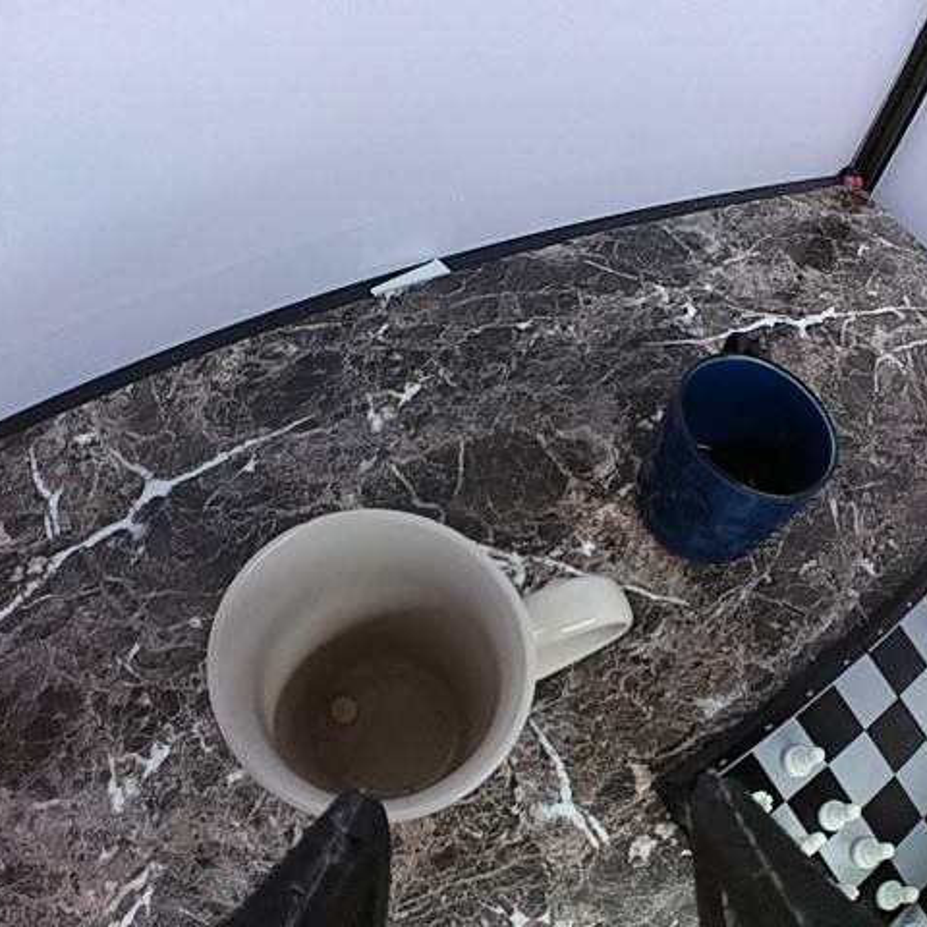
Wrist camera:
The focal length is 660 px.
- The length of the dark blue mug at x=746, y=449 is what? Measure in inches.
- about 4.5 inches
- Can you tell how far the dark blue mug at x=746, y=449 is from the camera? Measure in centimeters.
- about 37.4 centimeters
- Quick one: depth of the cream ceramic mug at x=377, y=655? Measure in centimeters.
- about 29.0 centimeters
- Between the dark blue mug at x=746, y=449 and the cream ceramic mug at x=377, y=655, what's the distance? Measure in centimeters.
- about 23.5 centimeters
